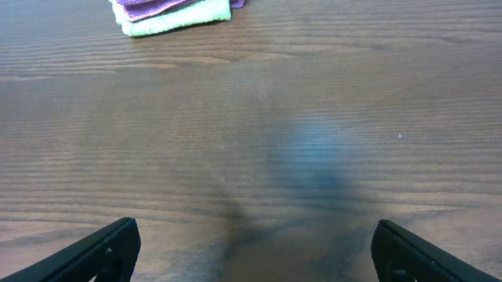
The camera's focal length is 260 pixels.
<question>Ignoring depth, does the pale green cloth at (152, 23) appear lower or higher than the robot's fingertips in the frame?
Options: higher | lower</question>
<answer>higher</answer>
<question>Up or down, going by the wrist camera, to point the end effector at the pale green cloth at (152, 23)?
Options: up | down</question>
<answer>up</answer>
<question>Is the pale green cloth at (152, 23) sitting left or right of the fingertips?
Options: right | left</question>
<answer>left</answer>
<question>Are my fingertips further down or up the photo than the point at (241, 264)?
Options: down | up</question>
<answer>up</answer>
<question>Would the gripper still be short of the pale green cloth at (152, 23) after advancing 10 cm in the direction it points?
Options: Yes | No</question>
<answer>Yes</answer>
